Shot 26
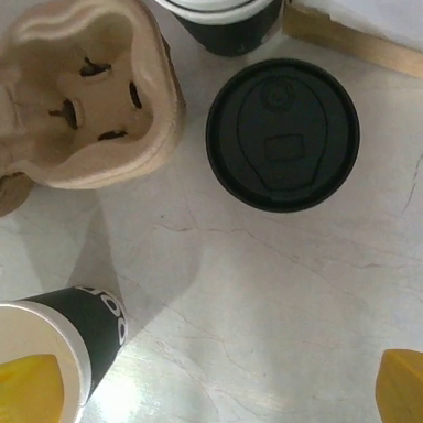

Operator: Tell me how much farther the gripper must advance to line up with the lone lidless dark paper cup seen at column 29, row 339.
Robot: 11.5cm
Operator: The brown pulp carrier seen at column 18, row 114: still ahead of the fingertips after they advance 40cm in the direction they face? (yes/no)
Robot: No
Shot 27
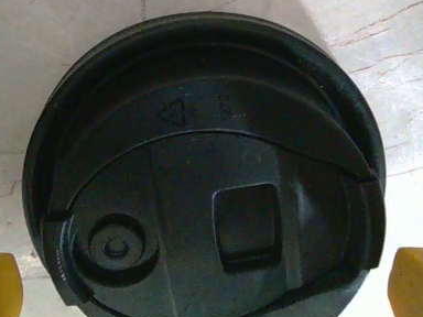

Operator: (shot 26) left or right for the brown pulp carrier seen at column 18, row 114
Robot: Left
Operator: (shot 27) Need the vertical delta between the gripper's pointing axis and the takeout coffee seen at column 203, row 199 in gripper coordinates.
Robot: Up: 1.6cm
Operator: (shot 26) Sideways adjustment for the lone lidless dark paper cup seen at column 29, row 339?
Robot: Left: 10.2cm
